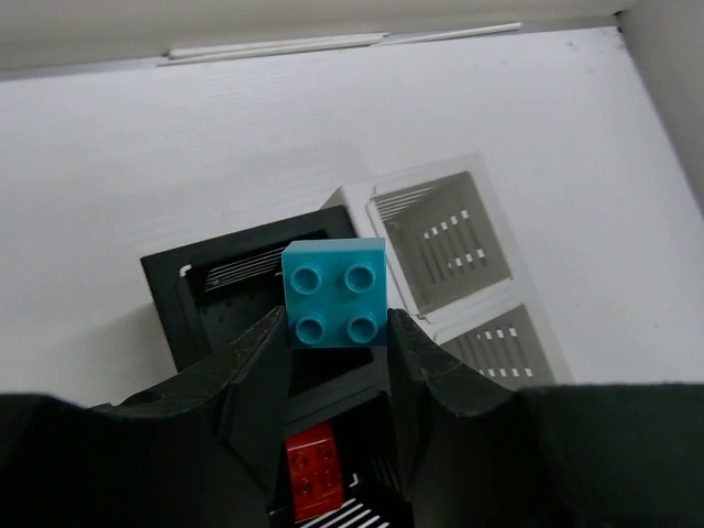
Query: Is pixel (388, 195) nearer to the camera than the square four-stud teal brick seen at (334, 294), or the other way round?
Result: the square four-stud teal brick seen at (334, 294)
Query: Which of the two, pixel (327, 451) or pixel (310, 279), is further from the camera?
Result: pixel (327, 451)
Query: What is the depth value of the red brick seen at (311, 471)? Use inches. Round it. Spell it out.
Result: ten inches
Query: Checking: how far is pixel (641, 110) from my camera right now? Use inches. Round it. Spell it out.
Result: twenty-three inches
